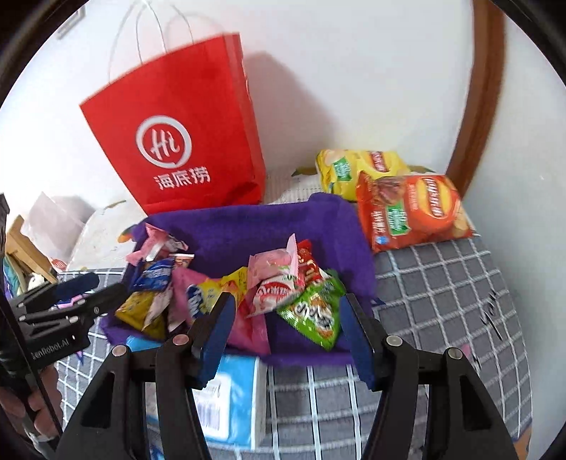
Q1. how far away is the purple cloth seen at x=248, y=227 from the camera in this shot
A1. ~31.9 cm

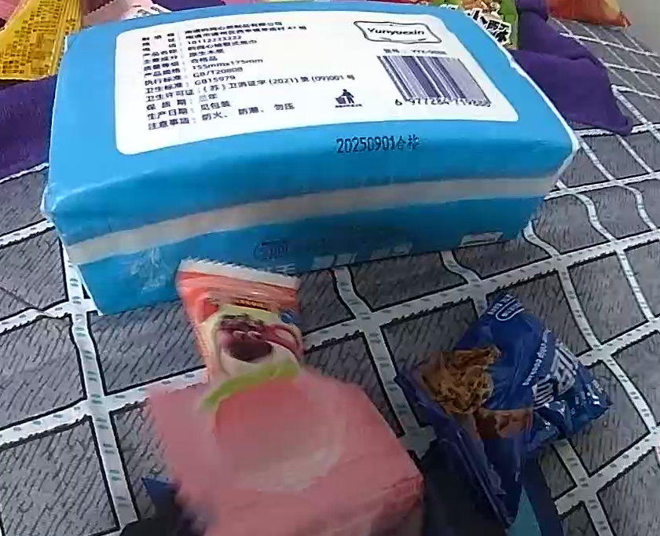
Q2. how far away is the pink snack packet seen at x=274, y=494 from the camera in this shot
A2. ~8.9 cm

